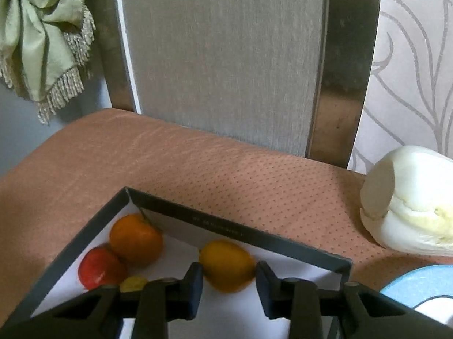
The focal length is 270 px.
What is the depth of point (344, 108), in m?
0.267
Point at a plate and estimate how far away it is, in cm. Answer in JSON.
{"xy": [406, 288], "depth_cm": 14.1}
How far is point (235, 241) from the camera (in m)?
0.175
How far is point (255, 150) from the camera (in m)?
0.292
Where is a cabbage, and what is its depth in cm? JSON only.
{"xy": [442, 215], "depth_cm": 14.3}
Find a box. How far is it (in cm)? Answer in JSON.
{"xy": [164, 204], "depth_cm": 18.3}
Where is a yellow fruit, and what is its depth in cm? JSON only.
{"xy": [227, 266], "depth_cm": 15.3}
